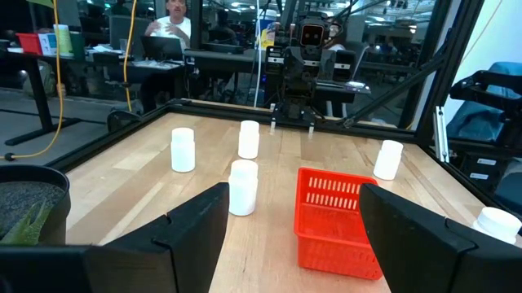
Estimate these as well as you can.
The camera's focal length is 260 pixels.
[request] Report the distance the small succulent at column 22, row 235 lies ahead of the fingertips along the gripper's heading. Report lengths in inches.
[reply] 1.1 in
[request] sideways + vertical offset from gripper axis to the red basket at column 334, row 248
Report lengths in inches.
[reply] 2.5 in to the right; 5.4 in down
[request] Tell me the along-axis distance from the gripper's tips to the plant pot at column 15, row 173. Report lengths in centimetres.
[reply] 12.7 cm
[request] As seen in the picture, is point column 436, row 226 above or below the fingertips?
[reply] below
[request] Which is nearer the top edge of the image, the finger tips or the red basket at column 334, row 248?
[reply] the finger tips
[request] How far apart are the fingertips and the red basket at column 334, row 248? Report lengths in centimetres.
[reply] 20.0 cm
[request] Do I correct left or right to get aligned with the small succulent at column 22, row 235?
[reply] left
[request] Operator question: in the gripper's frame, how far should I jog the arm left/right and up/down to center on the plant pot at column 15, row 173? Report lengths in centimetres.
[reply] 24.5 cm to the left; 5.0 cm down
